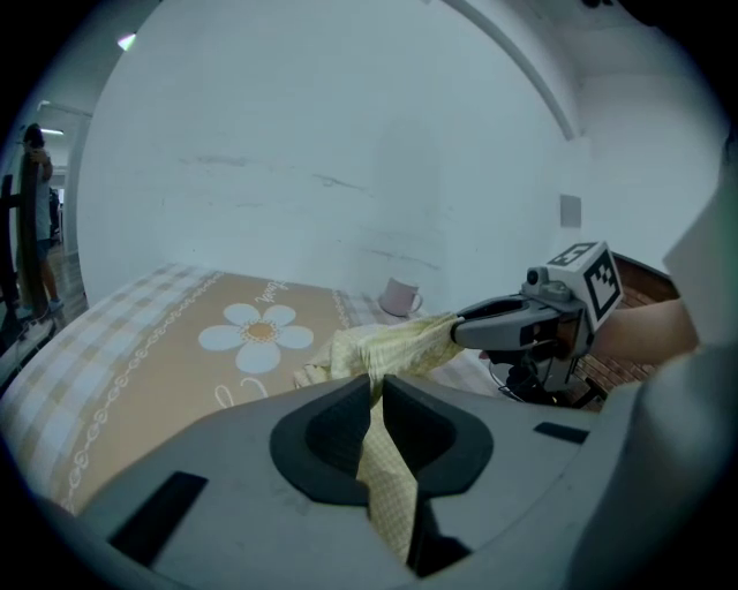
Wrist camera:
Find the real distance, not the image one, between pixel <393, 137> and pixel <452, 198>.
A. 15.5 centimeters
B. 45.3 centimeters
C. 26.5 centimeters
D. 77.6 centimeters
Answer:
C.
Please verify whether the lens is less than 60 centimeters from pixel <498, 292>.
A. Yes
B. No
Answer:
B.
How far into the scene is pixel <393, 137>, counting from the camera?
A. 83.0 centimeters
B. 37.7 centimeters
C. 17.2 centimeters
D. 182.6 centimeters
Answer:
B.
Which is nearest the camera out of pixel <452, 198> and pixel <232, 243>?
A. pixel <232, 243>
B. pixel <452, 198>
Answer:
A.
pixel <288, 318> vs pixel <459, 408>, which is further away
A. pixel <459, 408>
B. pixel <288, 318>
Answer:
B.
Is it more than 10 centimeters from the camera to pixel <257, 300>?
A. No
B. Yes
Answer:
B.
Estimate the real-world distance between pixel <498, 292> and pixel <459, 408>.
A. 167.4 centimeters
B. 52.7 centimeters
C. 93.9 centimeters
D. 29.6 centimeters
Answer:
C.
